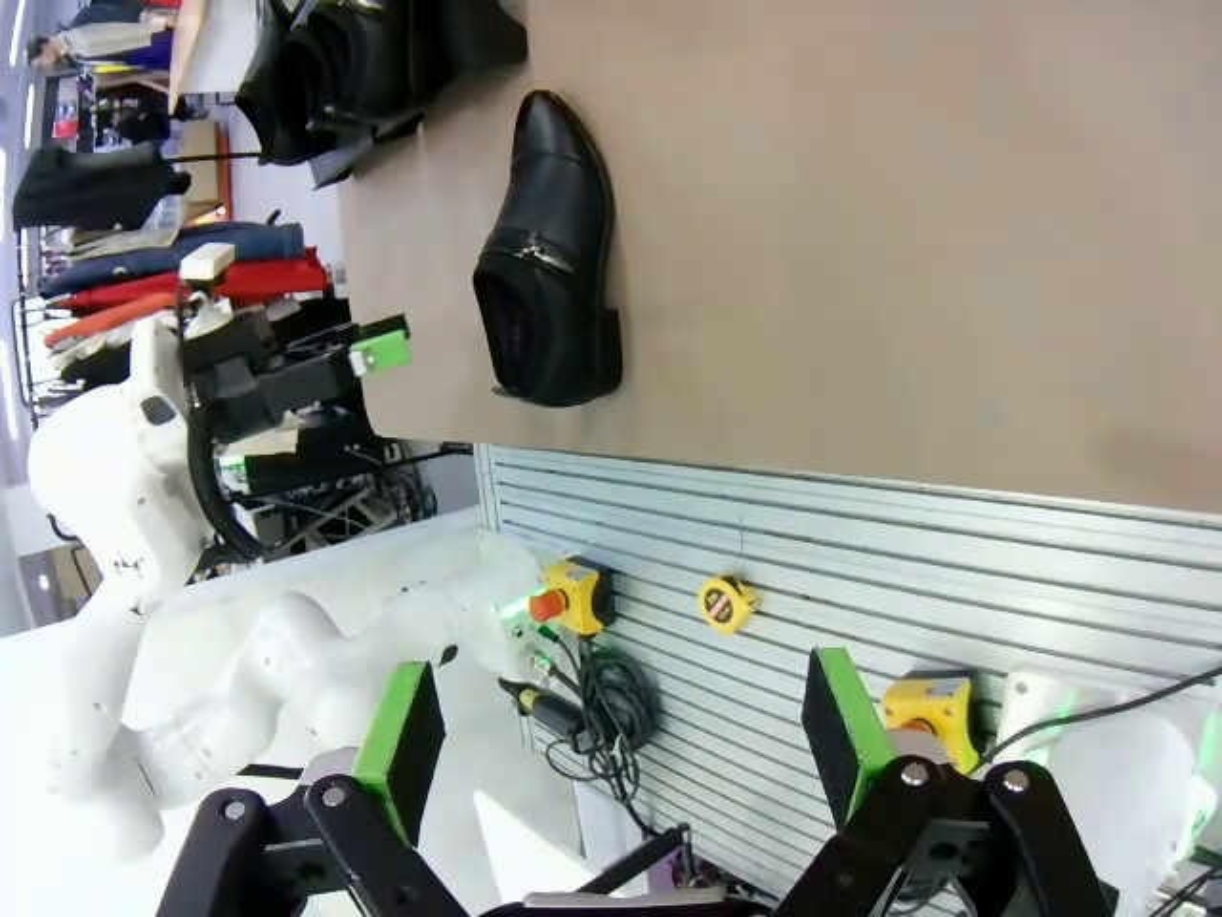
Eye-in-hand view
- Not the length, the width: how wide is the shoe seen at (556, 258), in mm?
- 104 mm or so.
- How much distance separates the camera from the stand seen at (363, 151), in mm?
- It's about 739 mm away.
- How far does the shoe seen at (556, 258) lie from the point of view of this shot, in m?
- Roughly 0.517 m.
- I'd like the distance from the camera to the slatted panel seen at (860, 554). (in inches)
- The slatted panel seen at (860, 554) sits about 23.7 in away.
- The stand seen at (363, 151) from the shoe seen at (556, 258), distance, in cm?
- Close to 40.6 cm.
